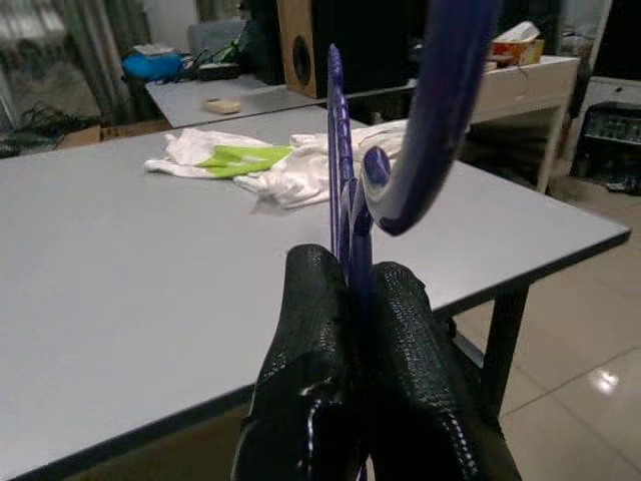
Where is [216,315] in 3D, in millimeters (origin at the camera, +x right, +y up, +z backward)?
(-81, -61, -318)

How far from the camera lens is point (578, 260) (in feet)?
1.21

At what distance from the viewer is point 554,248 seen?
0.37 m

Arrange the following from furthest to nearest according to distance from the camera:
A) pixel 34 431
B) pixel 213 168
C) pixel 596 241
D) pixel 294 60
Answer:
pixel 294 60, pixel 213 168, pixel 596 241, pixel 34 431

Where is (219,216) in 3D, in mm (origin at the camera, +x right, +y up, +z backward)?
(-116, 23, -473)

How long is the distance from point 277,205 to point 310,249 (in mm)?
405

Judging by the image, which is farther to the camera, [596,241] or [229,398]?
[596,241]

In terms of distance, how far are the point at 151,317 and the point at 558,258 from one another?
0.35 metres

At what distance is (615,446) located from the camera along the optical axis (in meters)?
0.92

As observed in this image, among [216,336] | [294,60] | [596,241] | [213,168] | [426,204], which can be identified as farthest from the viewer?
[294,60]

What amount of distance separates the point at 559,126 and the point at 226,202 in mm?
1240

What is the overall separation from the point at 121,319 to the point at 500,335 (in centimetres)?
41.0

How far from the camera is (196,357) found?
0.28 metres

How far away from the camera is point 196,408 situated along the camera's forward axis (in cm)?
23.9

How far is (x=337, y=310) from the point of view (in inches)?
2.69

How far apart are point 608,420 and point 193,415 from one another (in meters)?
1.11

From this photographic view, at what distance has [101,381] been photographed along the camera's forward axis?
0.884ft

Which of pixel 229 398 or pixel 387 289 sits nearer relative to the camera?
pixel 387 289

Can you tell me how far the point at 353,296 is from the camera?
0.258 ft

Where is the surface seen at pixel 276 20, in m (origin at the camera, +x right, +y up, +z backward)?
(-0.120, 0.599, -1.128)

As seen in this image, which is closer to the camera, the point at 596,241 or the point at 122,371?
the point at 122,371

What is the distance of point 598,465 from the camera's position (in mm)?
887
